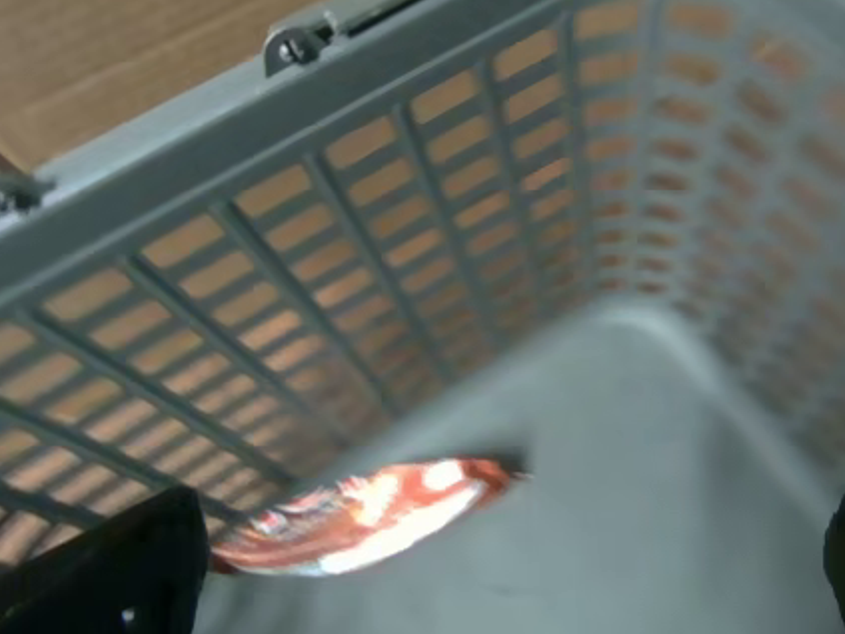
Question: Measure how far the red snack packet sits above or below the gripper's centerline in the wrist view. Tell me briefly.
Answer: Roughly 20 cm down.

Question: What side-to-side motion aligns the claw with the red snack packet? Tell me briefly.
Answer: Looks like 10 cm left.

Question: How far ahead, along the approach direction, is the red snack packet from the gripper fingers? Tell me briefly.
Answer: Approximately 20 cm.

